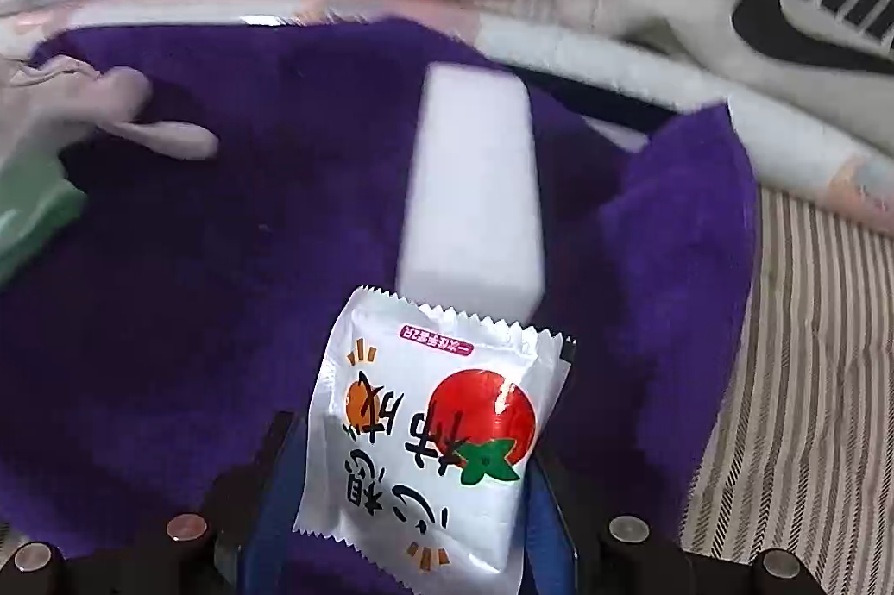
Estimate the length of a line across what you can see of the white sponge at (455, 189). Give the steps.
Real span ≈ 3.4 cm
Edges: (409, 183), (539, 200)
Apparent span = √((539 − 409)² + (200 − 183)²) = 131 px
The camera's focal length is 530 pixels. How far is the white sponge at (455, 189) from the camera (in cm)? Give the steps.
Depth = focal length × real span / apparent span = 530 × 3.4 / 131 = 13.8 cm
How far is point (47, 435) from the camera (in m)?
0.16
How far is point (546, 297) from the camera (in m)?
0.15
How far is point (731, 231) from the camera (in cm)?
13.0
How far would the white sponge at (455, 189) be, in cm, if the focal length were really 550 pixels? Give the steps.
Depth = focal length × real span / apparent span = 550 × 3.4 / 131 = 14.3 cm
